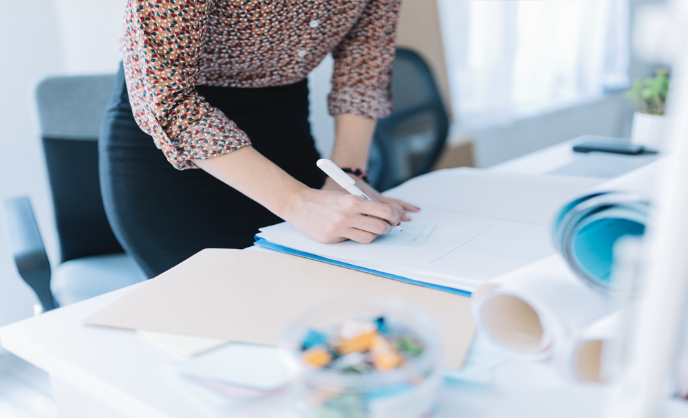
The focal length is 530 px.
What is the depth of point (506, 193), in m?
0.892
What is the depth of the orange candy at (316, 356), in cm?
35.3
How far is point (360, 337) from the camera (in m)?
0.376
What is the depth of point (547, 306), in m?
0.425
